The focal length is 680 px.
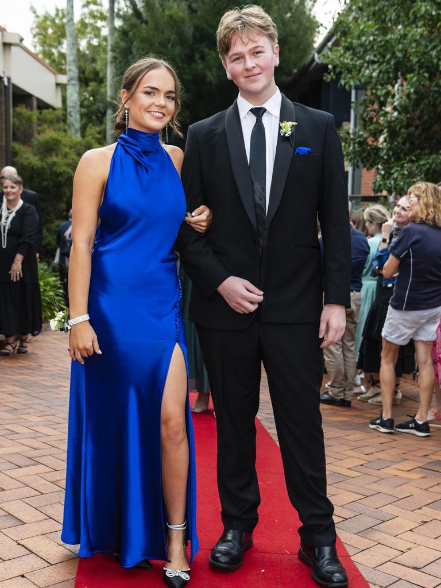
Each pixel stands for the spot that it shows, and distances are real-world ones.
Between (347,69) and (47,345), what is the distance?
21.4 ft

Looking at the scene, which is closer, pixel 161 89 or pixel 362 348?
pixel 161 89

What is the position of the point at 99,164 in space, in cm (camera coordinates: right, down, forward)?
(-51, -55, 288)

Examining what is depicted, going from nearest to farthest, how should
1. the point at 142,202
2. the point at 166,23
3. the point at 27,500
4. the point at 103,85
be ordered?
the point at 142,202, the point at 27,500, the point at 166,23, the point at 103,85

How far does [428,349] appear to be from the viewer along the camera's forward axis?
5.84 meters

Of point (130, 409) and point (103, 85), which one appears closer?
point (130, 409)

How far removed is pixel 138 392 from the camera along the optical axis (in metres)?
2.94

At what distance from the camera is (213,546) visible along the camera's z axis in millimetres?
3107

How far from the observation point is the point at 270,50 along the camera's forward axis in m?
2.91

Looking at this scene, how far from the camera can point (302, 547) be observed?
3.07 metres

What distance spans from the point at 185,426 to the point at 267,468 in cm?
175

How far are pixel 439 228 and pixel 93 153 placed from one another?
11.8ft

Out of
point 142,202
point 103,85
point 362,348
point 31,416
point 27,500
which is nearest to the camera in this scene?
point 142,202

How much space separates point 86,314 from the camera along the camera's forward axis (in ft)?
9.46

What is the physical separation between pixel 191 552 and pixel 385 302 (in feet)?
14.1

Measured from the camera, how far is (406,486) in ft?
14.5

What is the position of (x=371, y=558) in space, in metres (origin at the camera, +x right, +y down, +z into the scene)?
(0.72, 1.26, 3.26)

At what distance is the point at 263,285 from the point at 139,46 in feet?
71.0

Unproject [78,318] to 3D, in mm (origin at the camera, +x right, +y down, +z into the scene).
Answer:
(-599, 105, 2877)

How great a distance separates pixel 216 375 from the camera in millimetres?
3039

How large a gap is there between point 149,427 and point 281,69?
20960 mm

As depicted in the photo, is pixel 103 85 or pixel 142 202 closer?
pixel 142 202

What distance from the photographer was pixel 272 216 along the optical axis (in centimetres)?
288
